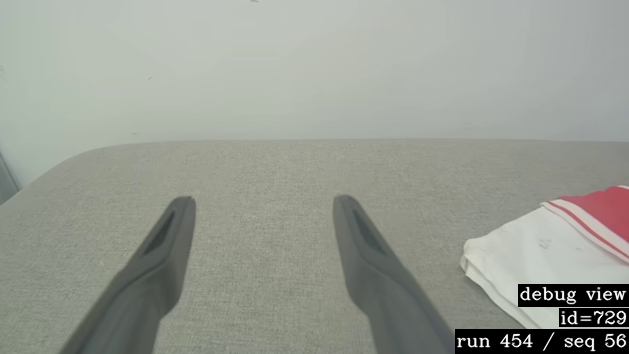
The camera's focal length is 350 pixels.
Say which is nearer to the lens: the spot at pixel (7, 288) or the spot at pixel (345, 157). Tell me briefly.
The closer one is the spot at pixel (7, 288).
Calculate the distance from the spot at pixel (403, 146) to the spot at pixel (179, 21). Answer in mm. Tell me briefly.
They're about 424 mm apart.
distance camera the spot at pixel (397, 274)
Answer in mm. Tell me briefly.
I'd say 77 mm.
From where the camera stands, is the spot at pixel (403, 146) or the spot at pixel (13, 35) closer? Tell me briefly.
The spot at pixel (403, 146) is the nearer one.
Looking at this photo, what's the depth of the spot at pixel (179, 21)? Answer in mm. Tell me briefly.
Its depth is about 566 mm.
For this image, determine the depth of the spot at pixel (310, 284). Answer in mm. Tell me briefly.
The depth is 243 mm.
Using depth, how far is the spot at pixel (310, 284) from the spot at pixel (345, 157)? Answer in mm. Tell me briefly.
Around 202 mm.
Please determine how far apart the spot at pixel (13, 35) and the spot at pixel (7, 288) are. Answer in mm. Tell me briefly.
My estimate is 577 mm.
